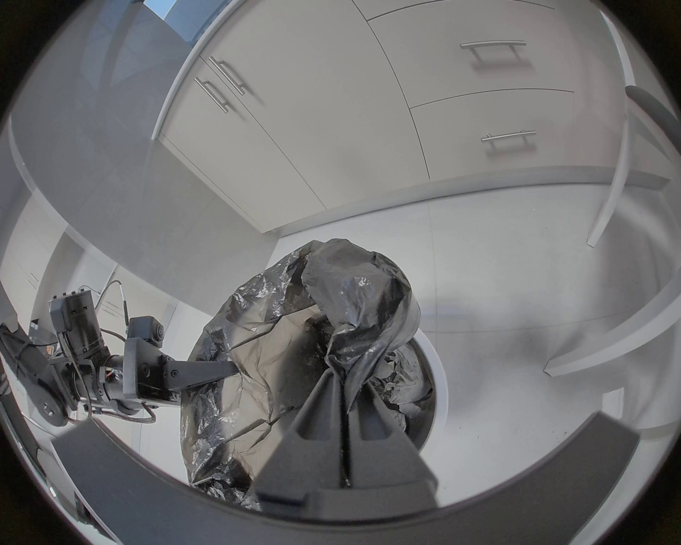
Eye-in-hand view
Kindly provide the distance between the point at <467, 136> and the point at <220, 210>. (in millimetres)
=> 925 millimetres
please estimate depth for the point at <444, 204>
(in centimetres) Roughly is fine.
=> 55 centimetres
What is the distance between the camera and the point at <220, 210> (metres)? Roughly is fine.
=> 0.69 metres
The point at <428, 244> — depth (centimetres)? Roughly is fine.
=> 51 centimetres
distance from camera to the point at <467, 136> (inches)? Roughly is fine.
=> 13 inches
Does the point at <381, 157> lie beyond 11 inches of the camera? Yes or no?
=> yes
